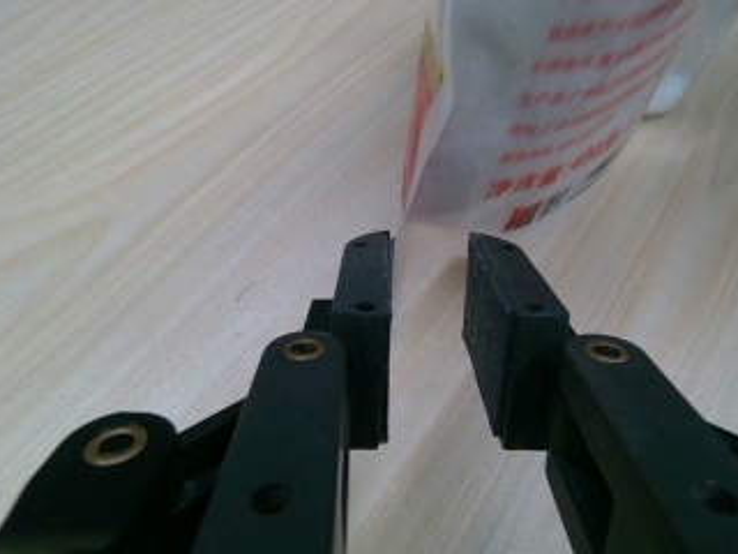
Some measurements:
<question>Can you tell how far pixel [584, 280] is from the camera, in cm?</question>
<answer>Maybe 17.2 cm.</answer>
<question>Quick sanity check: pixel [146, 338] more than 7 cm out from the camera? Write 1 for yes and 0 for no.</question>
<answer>1</answer>
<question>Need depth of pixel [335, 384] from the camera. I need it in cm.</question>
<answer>Somewhere near 6.5 cm.</answer>
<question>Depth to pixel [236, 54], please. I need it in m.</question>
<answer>I'd say 0.236 m.</answer>
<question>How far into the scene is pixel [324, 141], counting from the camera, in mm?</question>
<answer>Estimated at 206 mm.</answer>
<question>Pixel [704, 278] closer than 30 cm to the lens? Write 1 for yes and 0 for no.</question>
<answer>1</answer>
